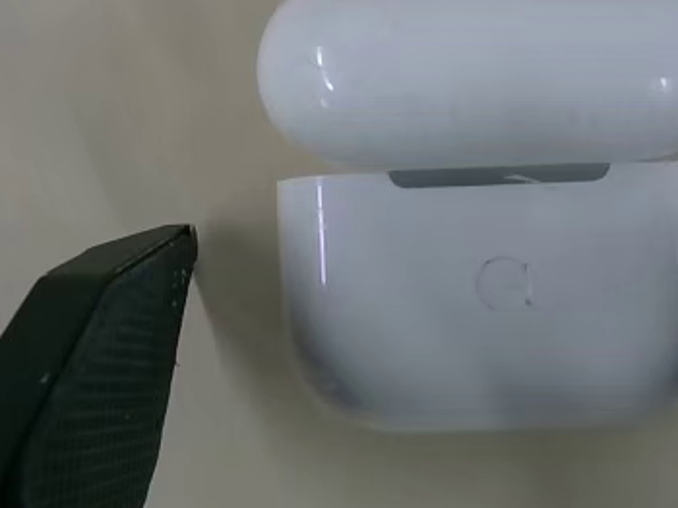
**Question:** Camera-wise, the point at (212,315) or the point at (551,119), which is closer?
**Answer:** The point at (551,119)

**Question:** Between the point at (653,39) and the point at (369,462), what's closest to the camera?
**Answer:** The point at (653,39)

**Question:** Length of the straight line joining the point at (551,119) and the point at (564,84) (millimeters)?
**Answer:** 4 mm

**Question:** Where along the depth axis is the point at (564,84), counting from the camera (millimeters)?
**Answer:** 69 mm

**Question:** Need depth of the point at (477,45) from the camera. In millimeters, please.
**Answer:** 70 mm

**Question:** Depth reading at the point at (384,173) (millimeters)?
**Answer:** 86 mm

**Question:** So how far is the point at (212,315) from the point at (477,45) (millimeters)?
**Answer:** 54 mm

